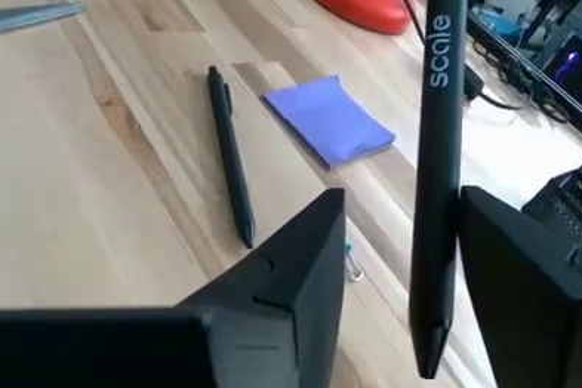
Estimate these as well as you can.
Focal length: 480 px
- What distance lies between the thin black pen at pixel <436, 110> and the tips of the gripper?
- 0.023 m in a straight line.
